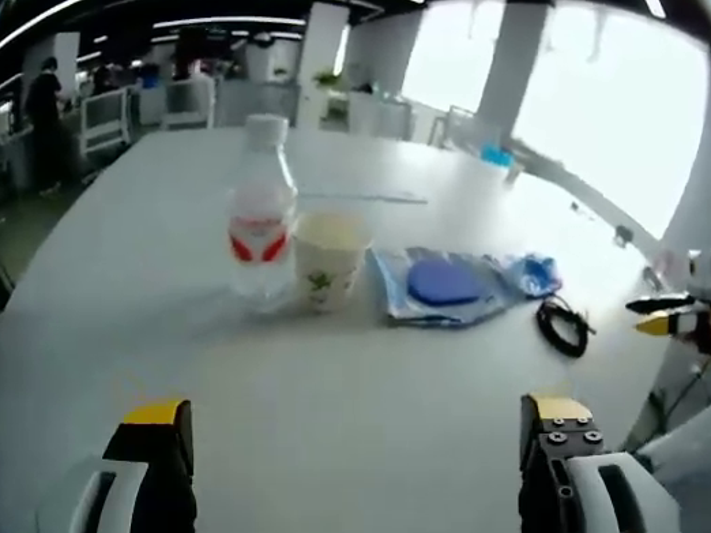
Comparing how far the white table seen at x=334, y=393 and the blue disc are from the camera, the farther is the blue disc.
The paper cup and the blue packet differ in depth, and the closer of them is the paper cup.
The estimated width of the paper cup is six centimetres.
